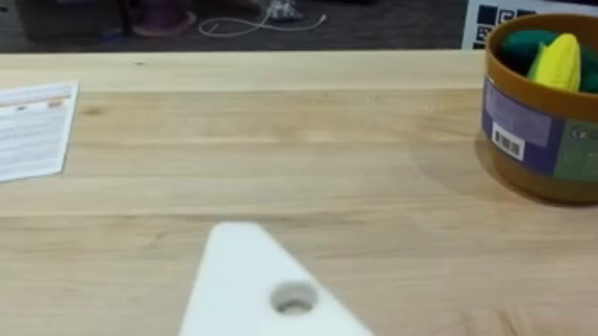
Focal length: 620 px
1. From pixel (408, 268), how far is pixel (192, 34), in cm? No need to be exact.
283 centimetres
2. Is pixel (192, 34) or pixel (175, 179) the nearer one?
Pixel (175, 179)
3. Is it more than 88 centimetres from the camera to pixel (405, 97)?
No
